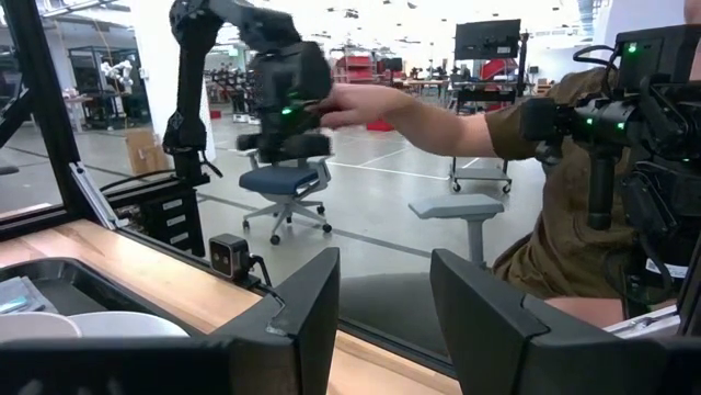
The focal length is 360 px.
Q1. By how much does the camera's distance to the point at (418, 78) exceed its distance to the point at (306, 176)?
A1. 2.034 meters

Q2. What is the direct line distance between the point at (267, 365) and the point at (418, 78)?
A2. 4.580 meters

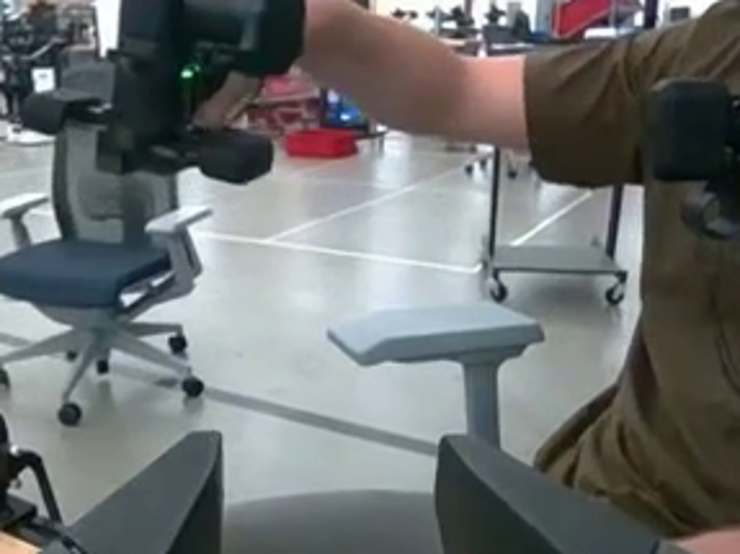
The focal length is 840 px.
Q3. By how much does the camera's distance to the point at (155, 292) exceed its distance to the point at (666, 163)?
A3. 1.873 meters

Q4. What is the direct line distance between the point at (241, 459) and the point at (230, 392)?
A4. 0.384 meters

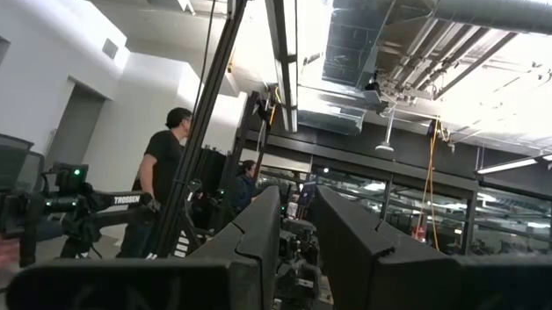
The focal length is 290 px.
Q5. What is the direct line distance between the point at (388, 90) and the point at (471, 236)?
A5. 2.430 meters

